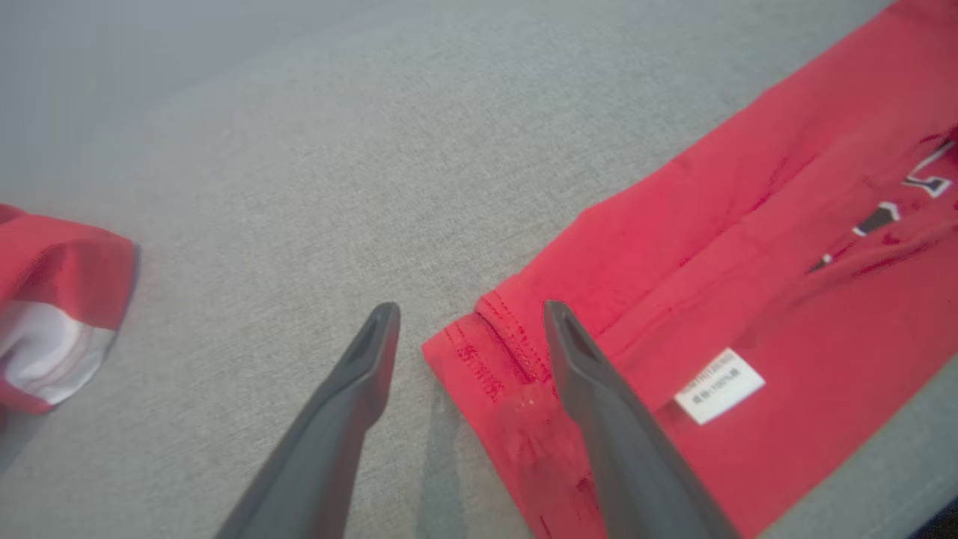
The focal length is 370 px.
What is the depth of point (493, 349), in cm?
13.4
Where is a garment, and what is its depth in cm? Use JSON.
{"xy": [68, 260], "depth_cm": 15.8}
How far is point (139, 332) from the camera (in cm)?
17.6
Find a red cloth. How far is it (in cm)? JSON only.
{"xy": [706, 268], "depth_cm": 13.1}
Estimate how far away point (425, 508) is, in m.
0.134
